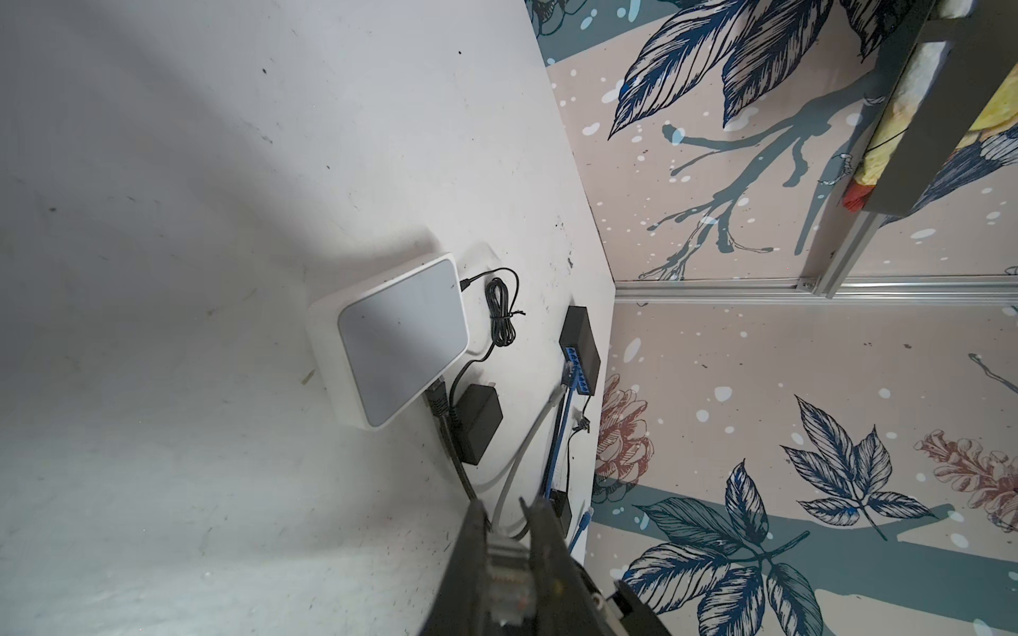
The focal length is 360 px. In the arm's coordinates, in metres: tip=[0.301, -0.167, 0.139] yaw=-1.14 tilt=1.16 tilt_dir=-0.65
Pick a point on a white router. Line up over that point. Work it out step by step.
White router: pixel (387, 329)
Going straight down, the gripper lands at: (229, 438)
Gap right in the image ≈ 0.065 m
Gap up in the image ≈ 0.039 m
Image right, in the arm's axes = (cos(yaw), sin(yaw)) = (cos(-1.14), sin(-1.14)) = (0.418, -0.909)
Image up, in the arm's axes = (-sin(yaw), cos(yaw)) = (0.909, 0.418)
Move = gap right * image right + gap up * image up = 0.065 * (0.418, -0.909) + 0.039 * (0.909, 0.418) = (0.063, -0.043) m
Goal = tip + move = (0.301, -0.167) + (0.063, -0.043) = (0.364, -0.210) m
Distance to move = sqrt(0.063^2 + (-0.043)^2) = 0.076 m
Lined up to begin with (within 0.02 m)? 0.076 >= 0.02, so no
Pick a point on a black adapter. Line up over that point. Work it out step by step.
Black adapter: pixel (479, 409)
Going straight down, the gripper lands at: (229, 438)
Gap right in the image ≈ 0.161 m
Gap up in the image ≈ -0.026 m (measured parallel to the ground, though from here the point appears above the landing spot)
Image right, in the arm's axes = (cos(yaw), sin(yaw)) = (cos(-1.14), sin(-1.14)) = (0.418, -0.909)
Image up, in the arm's axes = (-sin(yaw), cos(yaw)) = (0.909, 0.418)
Move = gap right * image right + gap up * image up = 0.161 * (0.418, -0.909) + (-0.026) * (0.909, 0.418) = (0.044, -0.157) m
Goal = tip + move = (0.301, -0.167) + (0.044, -0.157) = (0.345, -0.324) m
Distance to move = sqrt(0.044^2 + (-0.157)^2) = 0.163 m
Lined up to begin with (within 0.02 m)? 0.163 >= 0.02, so no
